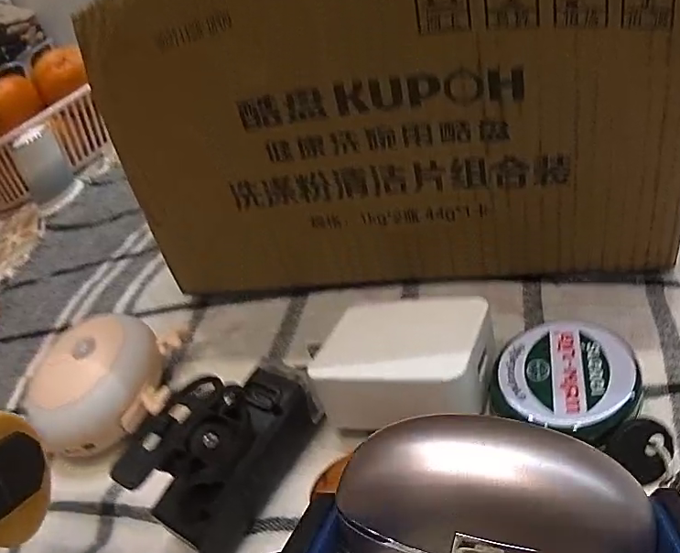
depth of pixel (51, 187) relative to the white charger at (404, 357), how much more
Answer: roughly 0.283 m
Would you say the silver egg-shaped case at (495, 531) is behind the black clip at (230, 458), depth-wise, from the camera's view?
Answer: no
From the camera, how far is pixel (547, 534)?
Answer: roughly 0.083 m
What's the distance from my viewpoint to the green tin at (568, 384)?
Answer: roughly 0.159 m
Can you tell how far the round peach pod at (92, 384) is from the camera?
Answer: roughly 0.209 m
depth check: pixel (426, 400) beyond pixel (294, 163)?
Answer: no
From this vantage point, how far off is pixel (300, 43)?
Answer: roughly 0.179 m
